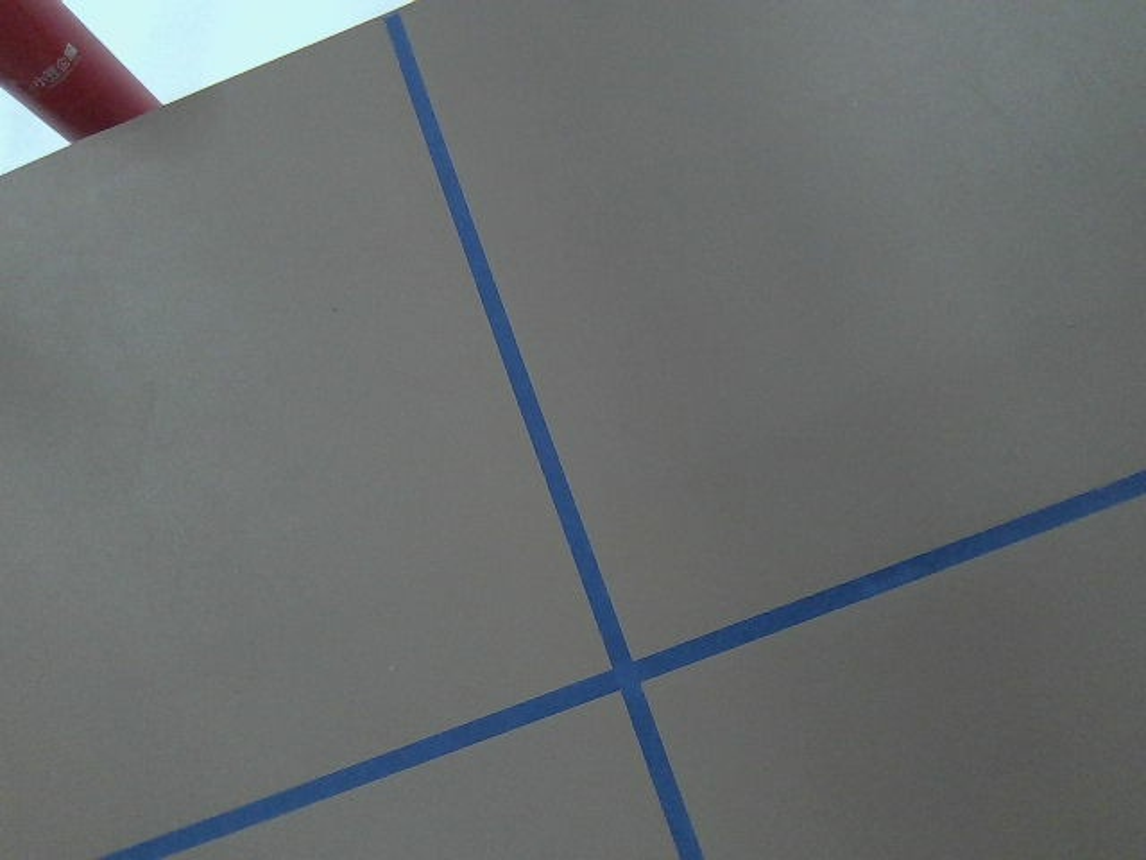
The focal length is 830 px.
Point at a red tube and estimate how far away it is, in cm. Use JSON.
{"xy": [58, 67], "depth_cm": 50.5}
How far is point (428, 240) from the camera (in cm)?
45.7
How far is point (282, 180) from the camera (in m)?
0.479
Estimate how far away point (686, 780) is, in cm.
37.8
